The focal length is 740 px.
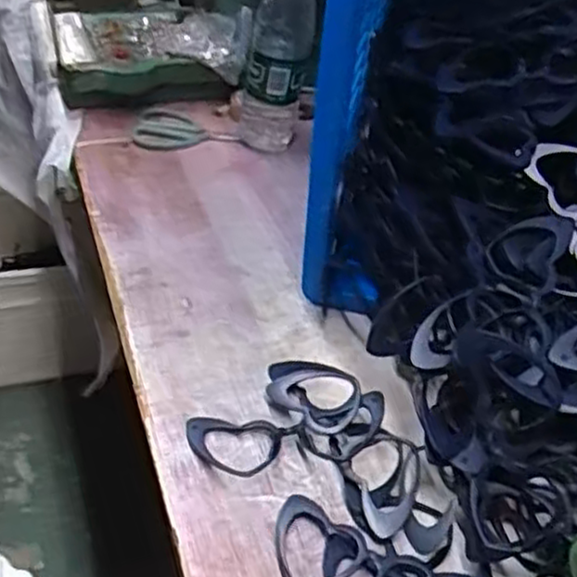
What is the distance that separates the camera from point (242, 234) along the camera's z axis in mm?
761

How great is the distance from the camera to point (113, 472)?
1.372 meters

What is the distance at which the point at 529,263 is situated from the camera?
55.9cm

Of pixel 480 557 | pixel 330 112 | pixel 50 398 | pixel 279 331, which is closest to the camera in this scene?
pixel 480 557

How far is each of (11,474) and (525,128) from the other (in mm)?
1161

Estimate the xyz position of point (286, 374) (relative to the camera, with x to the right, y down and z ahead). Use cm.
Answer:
(-0.2, 7.1, 61.9)

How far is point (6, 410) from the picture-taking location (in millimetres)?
1445

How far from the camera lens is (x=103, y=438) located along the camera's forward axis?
4.530 feet

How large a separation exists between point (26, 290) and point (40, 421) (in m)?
0.277

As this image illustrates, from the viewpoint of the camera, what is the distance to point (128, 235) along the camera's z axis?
738 mm

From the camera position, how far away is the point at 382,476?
55.4 centimetres

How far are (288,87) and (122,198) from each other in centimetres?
22.4

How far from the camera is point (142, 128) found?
880 mm

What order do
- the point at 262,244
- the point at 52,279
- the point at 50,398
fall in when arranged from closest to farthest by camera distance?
the point at 262,244, the point at 52,279, the point at 50,398

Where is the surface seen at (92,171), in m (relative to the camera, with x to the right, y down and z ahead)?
(-0.216, -0.130, 0.819)

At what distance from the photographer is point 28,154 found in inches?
50.95

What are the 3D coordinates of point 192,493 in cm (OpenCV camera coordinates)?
(-6.8, 14.6, 53.4)

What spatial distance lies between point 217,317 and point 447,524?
0.266m

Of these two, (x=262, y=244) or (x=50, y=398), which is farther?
(x=50, y=398)

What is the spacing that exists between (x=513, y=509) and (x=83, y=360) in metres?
1.087

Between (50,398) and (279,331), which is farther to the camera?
(50,398)

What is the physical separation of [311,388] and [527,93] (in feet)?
1.003

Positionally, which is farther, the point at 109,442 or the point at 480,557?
the point at 109,442
